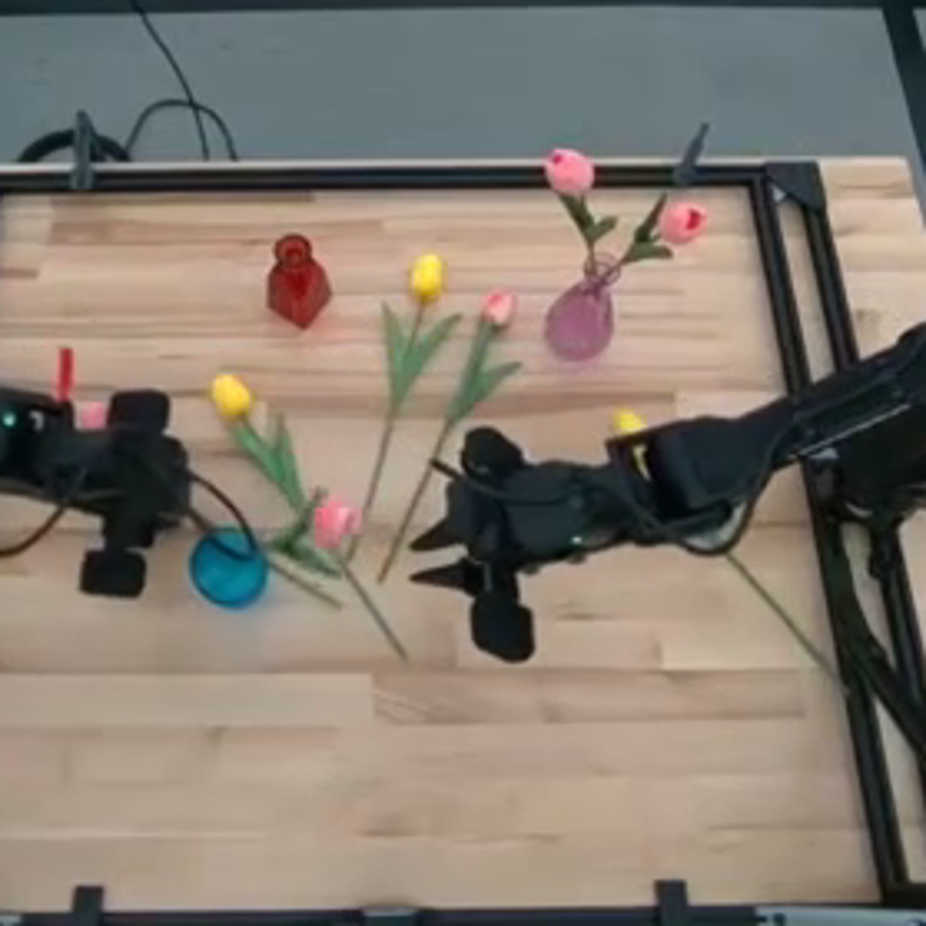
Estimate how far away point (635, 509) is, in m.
0.75
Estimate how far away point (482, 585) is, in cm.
83.7
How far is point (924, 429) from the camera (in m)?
0.83
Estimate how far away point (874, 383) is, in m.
0.69
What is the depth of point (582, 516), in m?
0.72
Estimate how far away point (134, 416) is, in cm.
97.4
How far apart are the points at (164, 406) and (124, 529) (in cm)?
11.6
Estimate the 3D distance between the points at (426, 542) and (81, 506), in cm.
29.6
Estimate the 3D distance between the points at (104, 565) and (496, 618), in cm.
35.7
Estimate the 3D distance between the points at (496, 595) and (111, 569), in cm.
34.6
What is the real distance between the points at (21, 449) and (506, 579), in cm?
39.3
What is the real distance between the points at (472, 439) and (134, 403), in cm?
31.9
